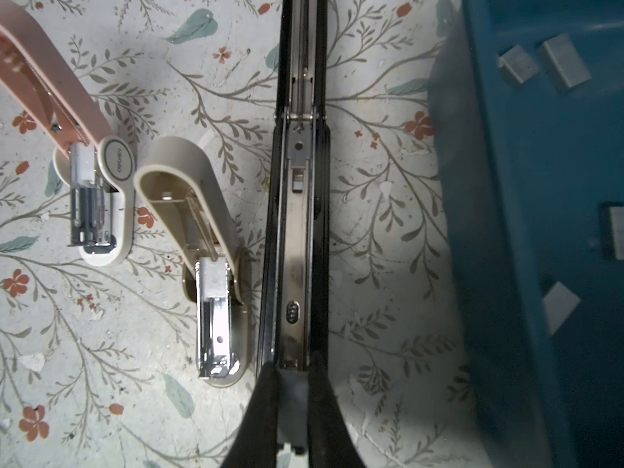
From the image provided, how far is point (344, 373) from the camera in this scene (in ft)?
0.452

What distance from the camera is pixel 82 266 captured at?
0.145 metres

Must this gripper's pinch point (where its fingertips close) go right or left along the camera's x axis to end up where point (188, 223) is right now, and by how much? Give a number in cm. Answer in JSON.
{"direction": "left", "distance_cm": 4.2}

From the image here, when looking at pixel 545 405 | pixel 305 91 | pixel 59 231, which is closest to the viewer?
pixel 545 405

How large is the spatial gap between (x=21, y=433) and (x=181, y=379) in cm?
9.6

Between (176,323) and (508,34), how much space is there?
0.235m

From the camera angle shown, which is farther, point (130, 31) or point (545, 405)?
point (130, 31)

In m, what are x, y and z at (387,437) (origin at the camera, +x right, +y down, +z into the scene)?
(0.037, 0.094, 0.135)

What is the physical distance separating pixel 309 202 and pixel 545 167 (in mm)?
125

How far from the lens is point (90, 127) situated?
0.121m

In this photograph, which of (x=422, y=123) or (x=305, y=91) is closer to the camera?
(x=305, y=91)

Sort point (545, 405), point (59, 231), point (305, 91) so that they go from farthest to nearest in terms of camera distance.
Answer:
point (59, 231) > point (305, 91) > point (545, 405)

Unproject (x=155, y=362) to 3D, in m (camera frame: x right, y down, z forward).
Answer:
(-0.086, 0.066, 0.139)

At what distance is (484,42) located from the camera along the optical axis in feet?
0.276

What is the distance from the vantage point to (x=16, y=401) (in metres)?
0.138

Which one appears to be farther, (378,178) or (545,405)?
(378,178)

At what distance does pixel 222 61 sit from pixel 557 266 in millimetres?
210

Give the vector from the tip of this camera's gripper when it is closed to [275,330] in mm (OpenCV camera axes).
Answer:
(-7, -12, 12)

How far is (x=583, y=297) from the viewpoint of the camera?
0.137 meters

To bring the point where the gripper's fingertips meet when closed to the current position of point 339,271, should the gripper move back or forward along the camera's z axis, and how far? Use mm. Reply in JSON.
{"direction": "forward", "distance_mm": 47}

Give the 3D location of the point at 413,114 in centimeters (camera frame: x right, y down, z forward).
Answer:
(5.6, -6.3, 15.1)

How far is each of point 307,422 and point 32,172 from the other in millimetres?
207

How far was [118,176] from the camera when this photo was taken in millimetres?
136

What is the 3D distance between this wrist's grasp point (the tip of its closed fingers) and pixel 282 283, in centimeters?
3.4

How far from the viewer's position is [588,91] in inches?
5.74

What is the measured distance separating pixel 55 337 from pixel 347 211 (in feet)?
0.587

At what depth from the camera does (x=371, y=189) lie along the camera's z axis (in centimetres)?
14.6
